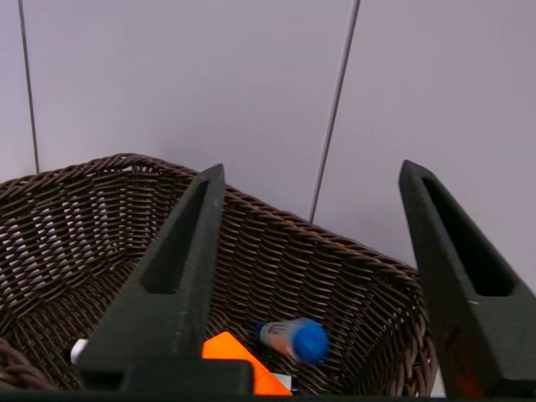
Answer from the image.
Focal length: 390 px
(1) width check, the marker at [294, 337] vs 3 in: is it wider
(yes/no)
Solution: No.
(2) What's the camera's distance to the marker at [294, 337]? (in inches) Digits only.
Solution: 10.2
